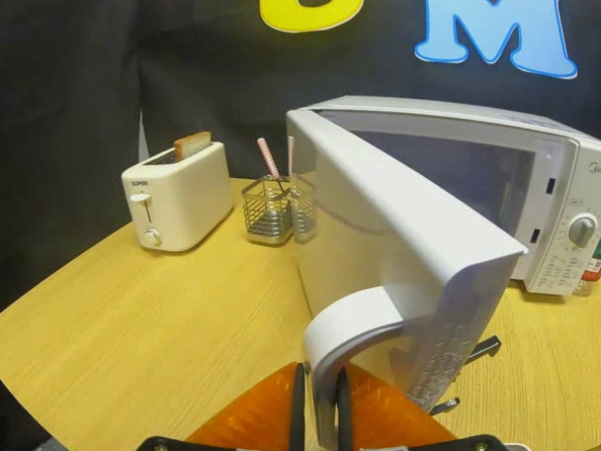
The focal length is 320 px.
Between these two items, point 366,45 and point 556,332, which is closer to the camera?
point 556,332

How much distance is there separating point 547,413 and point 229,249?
524 millimetres

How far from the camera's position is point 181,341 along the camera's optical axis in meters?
0.351

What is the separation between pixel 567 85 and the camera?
427 mm

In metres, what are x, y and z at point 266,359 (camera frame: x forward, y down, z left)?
(0.317, 0.163, 0.038)

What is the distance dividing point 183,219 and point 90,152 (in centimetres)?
57.1

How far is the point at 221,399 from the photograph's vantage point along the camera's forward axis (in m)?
0.271

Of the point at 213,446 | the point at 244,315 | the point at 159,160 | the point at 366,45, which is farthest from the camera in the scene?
the point at 366,45

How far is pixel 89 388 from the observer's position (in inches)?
10.70

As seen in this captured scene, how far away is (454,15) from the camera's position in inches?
18.81

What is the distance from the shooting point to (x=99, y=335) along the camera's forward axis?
14.14 inches

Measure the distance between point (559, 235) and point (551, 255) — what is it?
33 millimetres

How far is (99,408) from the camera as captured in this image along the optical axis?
0.246 meters

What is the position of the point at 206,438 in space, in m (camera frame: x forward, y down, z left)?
(0.074, 0.073, 0.030)

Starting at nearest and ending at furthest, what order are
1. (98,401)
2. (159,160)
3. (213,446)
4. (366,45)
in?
1. (213,446)
2. (98,401)
3. (159,160)
4. (366,45)

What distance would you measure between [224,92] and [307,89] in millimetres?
246

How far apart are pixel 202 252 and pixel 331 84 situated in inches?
20.16

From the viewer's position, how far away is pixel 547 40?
15.70 inches

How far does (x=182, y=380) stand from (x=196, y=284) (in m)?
0.188

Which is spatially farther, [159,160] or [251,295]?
[159,160]

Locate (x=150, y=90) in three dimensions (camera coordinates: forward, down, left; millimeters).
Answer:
(887, -504, 490)

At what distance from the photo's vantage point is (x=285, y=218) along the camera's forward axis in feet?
1.800

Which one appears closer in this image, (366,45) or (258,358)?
(258,358)
